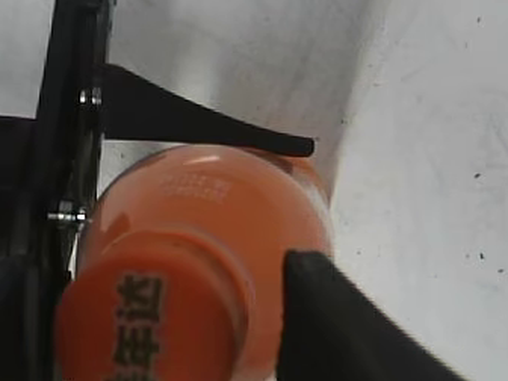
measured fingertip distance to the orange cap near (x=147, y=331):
0.9 cm
